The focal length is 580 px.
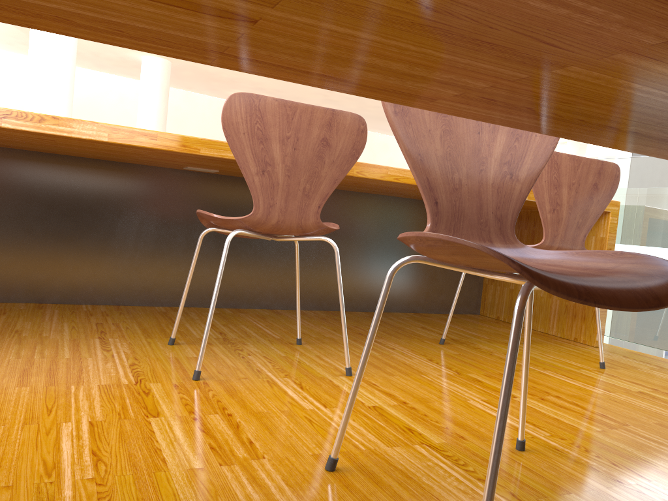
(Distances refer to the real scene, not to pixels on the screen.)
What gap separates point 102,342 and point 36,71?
493 cm

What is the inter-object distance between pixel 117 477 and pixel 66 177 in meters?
1.58

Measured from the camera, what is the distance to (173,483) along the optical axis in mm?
852

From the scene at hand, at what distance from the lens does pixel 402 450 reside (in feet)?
3.49

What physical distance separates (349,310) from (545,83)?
2191mm

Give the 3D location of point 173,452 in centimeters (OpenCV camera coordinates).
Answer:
(-27, 33, 96)

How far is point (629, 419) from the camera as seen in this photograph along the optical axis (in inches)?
55.4

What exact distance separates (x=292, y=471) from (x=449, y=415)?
494 mm

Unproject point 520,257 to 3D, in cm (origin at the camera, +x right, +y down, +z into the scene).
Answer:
(32, 1, 99)

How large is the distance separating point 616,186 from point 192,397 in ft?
5.03

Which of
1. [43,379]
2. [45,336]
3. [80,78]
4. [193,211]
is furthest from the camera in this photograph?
[80,78]

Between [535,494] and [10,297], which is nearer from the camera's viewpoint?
[535,494]

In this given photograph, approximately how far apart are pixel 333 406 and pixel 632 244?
171 cm

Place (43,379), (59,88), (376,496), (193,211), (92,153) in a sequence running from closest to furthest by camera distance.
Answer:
1. (376,496)
2. (43,379)
3. (92,153)
4. (193,211)
5. (59,88)

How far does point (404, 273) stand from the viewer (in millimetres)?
2811

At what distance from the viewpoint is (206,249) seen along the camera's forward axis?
7.85 ft

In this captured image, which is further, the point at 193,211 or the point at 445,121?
the point at 193,211

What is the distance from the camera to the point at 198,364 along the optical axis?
138 cm

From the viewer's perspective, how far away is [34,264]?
2.13 m

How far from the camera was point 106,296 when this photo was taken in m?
2.24

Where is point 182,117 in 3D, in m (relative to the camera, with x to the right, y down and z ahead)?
(-2.73, -2.40, 10.44)

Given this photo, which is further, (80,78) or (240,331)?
(80,78)

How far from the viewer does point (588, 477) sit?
102 cm
